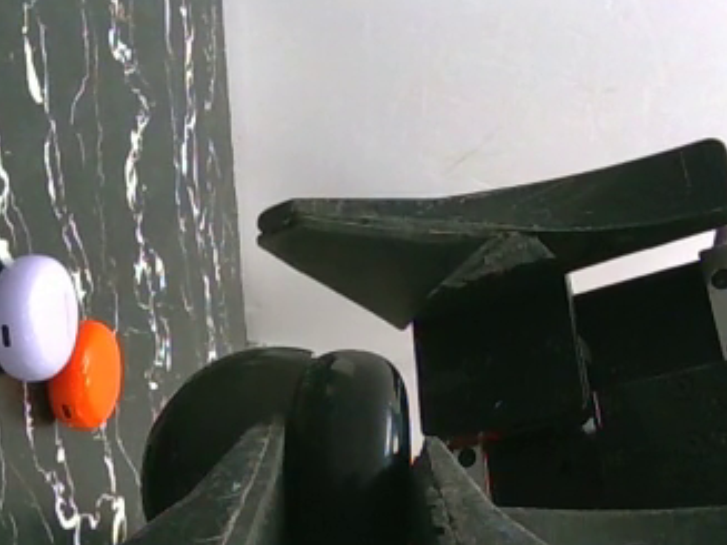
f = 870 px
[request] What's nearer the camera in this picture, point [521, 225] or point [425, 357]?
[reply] Point [521, 225].
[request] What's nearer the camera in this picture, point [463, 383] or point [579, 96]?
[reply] Point [463, 383].
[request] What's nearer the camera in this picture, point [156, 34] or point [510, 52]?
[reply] Point [156, 34].
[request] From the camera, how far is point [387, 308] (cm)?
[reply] 24.7 cm.
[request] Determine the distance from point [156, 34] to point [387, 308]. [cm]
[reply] 34.5 cm.
